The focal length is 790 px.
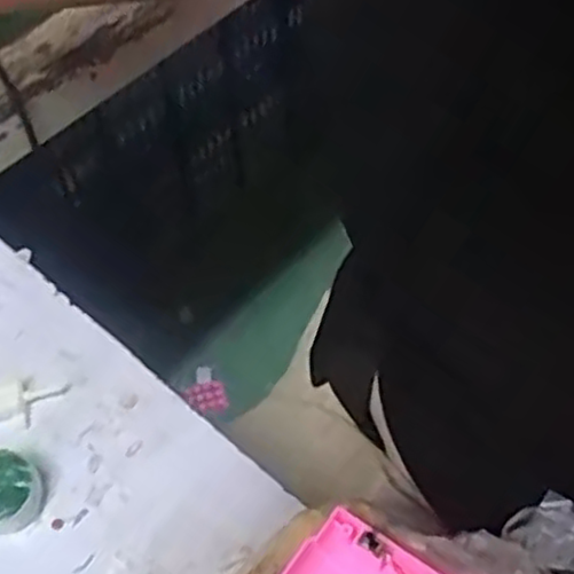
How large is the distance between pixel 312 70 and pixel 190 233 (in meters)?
0.33

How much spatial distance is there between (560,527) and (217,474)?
0.15 m

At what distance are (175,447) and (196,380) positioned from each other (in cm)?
80.7

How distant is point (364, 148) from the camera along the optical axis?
1.32 metres

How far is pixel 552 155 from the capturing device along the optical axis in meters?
0.44

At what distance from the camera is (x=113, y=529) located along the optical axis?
0.34 m

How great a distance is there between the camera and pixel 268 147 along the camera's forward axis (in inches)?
49.03

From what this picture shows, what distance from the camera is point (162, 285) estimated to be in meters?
1.16

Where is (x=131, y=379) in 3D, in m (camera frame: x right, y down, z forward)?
(-0.075, 0.045, 0.378)

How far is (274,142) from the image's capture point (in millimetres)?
1248

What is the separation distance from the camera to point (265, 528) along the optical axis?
336 millimetres

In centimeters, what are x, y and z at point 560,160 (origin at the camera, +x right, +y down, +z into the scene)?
(15.1, -6.9, 44.0)

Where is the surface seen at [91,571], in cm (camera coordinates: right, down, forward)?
(-8.3, 11.9, 32.8)

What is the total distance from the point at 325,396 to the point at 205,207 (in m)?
0.78

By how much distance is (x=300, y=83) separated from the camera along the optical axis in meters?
1.26

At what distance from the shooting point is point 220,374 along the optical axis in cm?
118.4

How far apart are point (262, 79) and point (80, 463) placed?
3.133 ft

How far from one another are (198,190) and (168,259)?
0.12 metres
